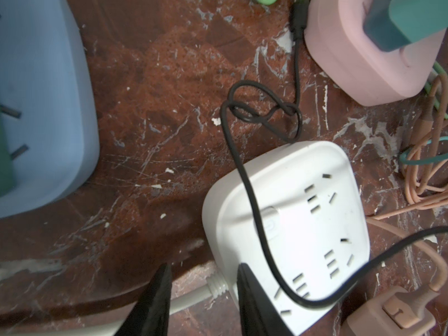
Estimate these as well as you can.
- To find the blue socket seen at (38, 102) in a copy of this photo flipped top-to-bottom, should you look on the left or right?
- left
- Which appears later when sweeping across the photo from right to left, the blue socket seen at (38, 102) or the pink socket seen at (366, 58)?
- the blue socket
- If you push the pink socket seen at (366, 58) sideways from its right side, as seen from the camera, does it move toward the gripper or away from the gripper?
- toward the gripper
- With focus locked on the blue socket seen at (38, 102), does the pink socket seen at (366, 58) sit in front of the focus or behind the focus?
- behind the focus
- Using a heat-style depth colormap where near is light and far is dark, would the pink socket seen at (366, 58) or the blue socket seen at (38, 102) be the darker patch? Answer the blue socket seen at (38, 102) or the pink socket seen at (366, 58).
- the pink socket
